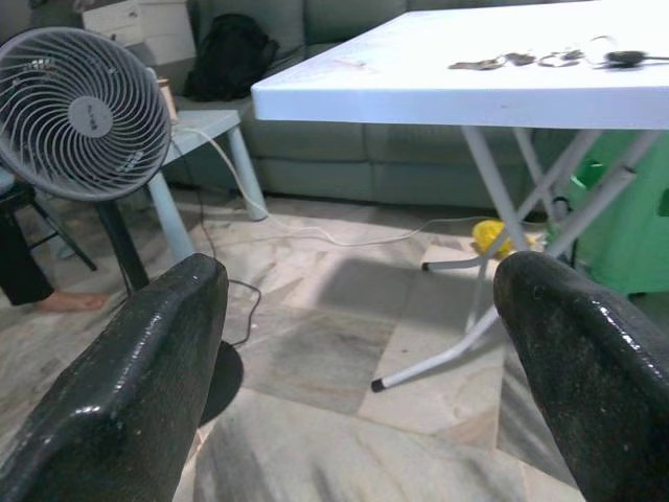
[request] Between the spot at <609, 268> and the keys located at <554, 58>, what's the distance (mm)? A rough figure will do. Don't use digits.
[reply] Seven hundred five millimetres.
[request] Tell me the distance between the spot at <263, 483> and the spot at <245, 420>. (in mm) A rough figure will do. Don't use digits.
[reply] One hundred fifty-three millimetres.
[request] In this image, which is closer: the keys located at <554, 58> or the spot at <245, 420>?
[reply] The keys located at <554, 58>.
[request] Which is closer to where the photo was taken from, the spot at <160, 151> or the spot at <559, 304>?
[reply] The spot at <559, 304>.
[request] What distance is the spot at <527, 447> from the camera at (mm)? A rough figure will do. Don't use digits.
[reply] Eight hundred twenty-four millimetres.
